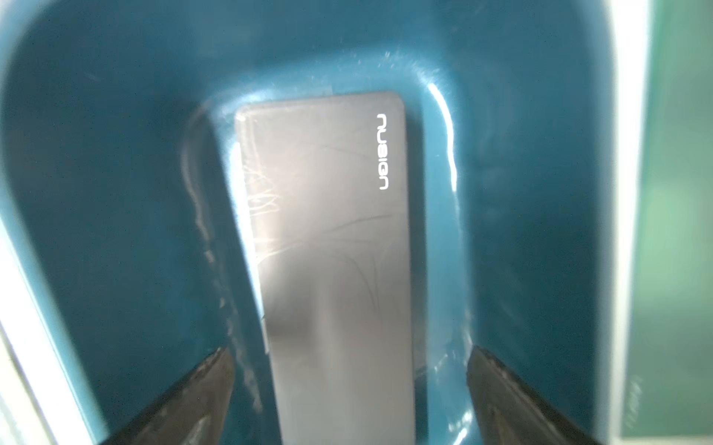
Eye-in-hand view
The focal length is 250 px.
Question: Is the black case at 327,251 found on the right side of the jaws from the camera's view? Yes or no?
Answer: no

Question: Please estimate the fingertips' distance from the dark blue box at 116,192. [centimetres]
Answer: The gap from the gripper tips to the dark blue box at 116,192 is around 10.6 cm.

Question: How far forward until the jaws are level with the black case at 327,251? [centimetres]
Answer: Moving straight along its axis, the tool tip reaches the level of the black case at 327,251 after 2.9 cm.

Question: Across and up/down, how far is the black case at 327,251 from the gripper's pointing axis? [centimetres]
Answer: The in-plane displacement from the gripper axis to the black case at 327,251 amounts to 1.1 cm to the left and 2.9 cm up.

